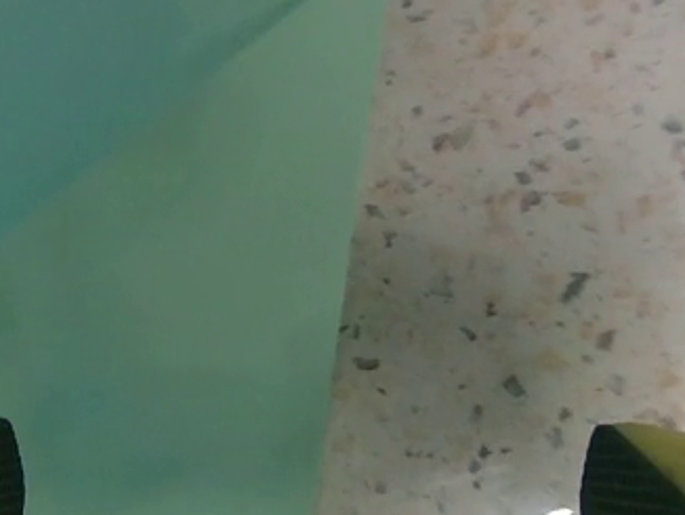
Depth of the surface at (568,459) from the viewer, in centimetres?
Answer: 13.2
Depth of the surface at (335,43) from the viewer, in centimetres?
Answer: 12.5
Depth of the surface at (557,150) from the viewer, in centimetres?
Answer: 12.4
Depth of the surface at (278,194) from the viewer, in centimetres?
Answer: 13.1
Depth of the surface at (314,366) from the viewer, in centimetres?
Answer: 13.5
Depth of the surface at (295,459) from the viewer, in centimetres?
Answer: 13.8
